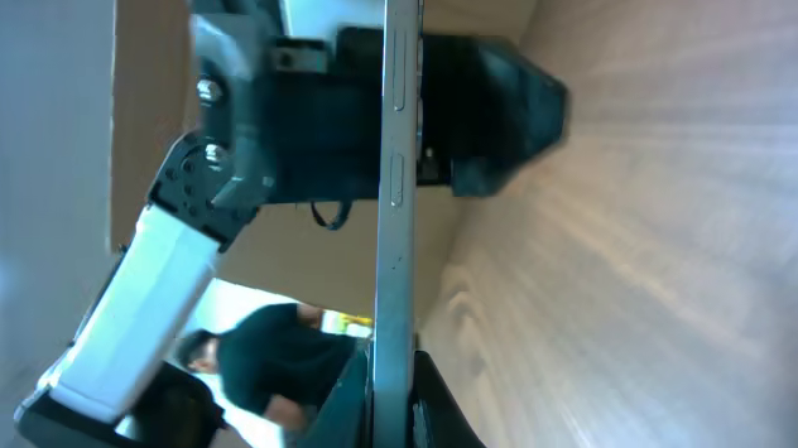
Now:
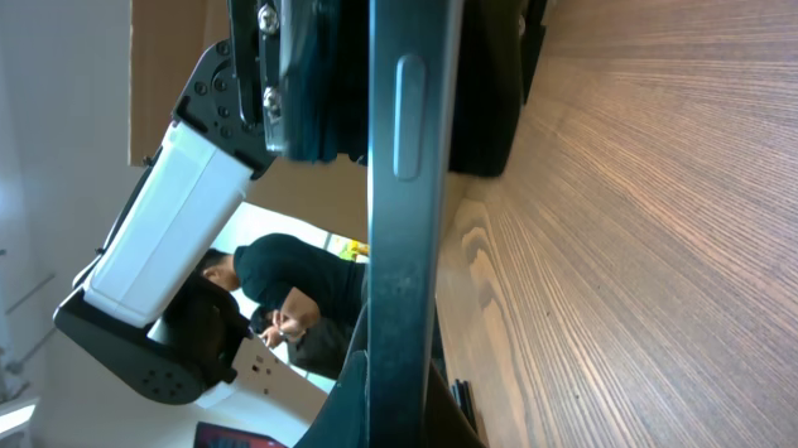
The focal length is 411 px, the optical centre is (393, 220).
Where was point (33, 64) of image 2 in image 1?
[22, 159]
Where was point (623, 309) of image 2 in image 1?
[608, 377]
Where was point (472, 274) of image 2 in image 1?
[461, 342]
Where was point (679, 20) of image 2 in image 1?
[621, 89]
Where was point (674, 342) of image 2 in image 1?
[663, 412]
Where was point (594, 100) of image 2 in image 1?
[556, 163]
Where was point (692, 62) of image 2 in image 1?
[638, 127]
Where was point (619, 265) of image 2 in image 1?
[599, 329]
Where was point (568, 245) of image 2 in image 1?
[549, 309]
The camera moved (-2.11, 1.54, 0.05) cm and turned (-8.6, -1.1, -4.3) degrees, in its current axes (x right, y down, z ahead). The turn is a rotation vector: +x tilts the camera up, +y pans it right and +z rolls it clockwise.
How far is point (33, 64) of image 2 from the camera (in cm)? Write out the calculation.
Same point in image 1: (22, 159)
Lens distortion: small
Corrected for the turn = (22, 159) rotated by (8.6, 1.1, 4.3) degrees = (30, 67)
Disparity in x = 30 - 33 = -3 px, too small to triangulate
Depth by eye ≈ 245.8 cm
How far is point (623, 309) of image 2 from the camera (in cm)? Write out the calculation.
Same point in image 1: (608, 377)
Lens distortion: small
Corrected for the turn = (608, 377) rotated by (8.6, 1.1, 4.3) degrees = (598, 326)
Disparity in x = 598 - 623 = -25 px
Pixels from centre = 598 - 393 = 205 px
Depth = (focal length · move right - pixels from centre · move ahead) / disparity = (411 · (-2.11) - 205 · 0.05) / (-25) = (-867.21 - 10.25) / (-25) = -877.46 / (-25) = 35.1 cm
